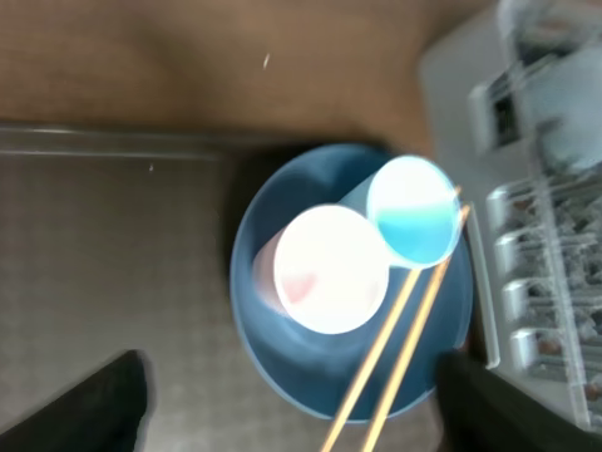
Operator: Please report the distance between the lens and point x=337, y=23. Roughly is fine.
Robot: 40 centimeters
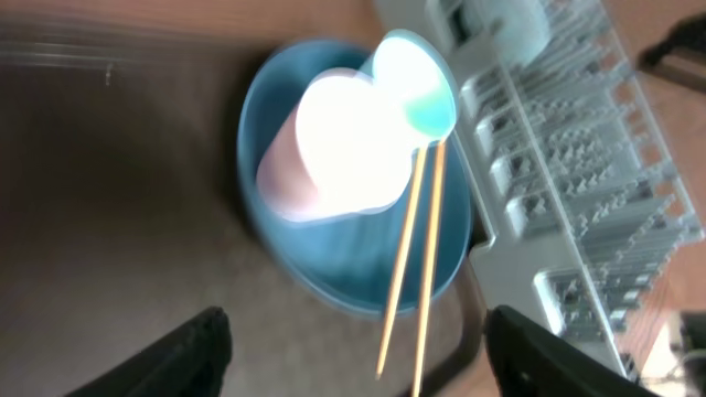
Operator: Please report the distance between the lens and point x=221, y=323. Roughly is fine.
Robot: 9 centimeters
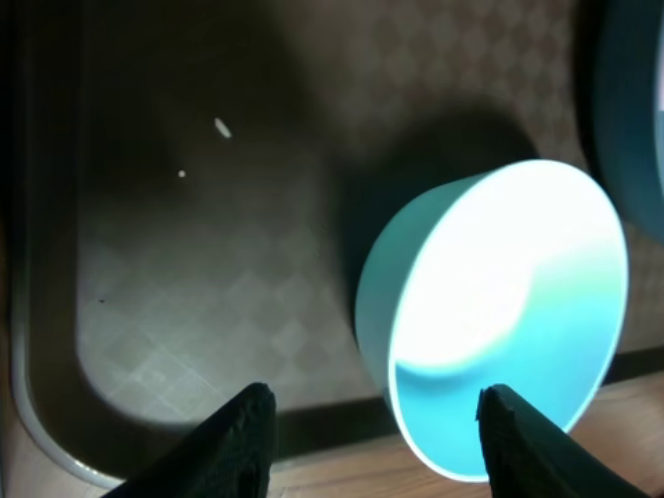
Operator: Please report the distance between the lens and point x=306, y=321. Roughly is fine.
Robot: 17 centimeters
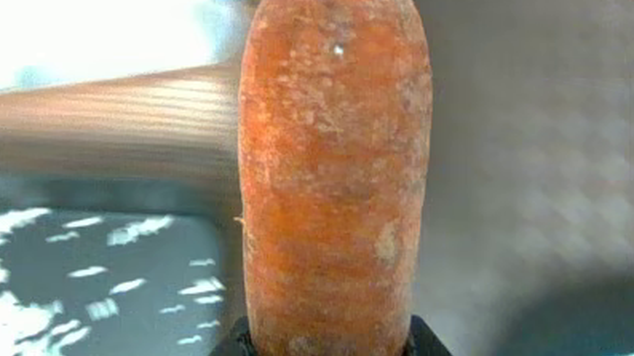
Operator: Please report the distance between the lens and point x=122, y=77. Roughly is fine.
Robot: 23 centimeters
